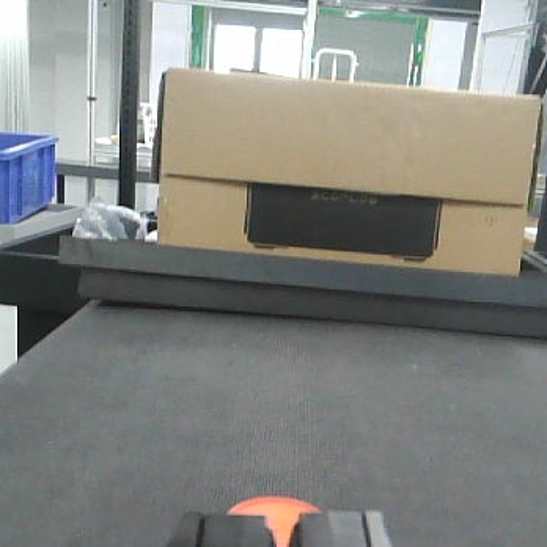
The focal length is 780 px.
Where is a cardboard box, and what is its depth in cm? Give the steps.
Pixel: (374, 173)
Edges: (160, 156), (530, 187)
Size in the image = √((530 - 160)² + (187 - 156)²) = 371 px
Physical size ≈ 44.6 cm
Depth = focal length · physical size / size in the image = 780 · 44.6 / 371 = 93.8 cm
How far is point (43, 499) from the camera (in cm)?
48.8
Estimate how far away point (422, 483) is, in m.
0.55
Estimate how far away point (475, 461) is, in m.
0.59
